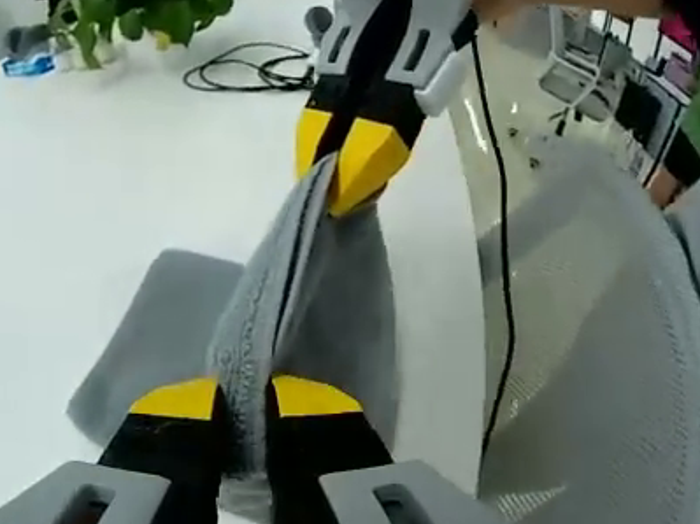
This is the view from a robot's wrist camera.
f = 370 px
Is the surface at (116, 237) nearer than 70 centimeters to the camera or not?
Yep

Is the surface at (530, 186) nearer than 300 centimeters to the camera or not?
Yep

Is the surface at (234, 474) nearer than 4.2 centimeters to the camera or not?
Nope

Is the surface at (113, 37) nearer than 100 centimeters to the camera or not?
Yep

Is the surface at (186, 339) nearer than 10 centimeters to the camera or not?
Nope

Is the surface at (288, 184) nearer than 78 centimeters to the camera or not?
Yep

